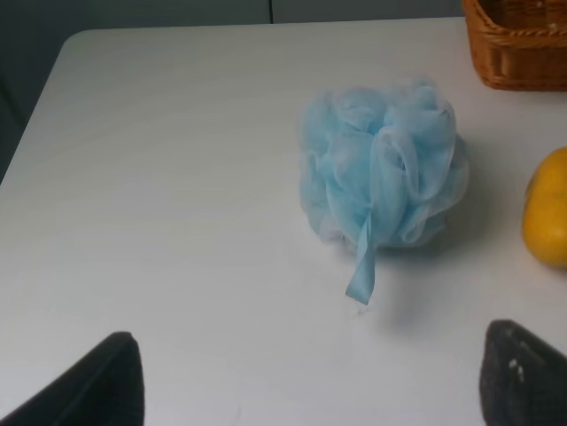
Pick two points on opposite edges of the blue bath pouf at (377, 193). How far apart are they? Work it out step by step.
True span ≈ 12.6 cm
Edges: (301, 204), (466, 181)
Apparent span = √((466 - 301)² + (204 - 181)²) = 167 px
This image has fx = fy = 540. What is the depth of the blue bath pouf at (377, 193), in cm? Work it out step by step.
Distance = focal length × true span / apparent span = 540 × 12.6 / 167 = 40.7 cm
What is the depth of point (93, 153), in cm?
53.4
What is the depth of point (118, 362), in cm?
10.7
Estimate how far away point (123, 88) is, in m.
0.595
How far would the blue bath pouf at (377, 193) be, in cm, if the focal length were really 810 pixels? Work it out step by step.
Distance = focal length × true span / apparent span = 810 × 12.6 / 167 = 61.1 cm
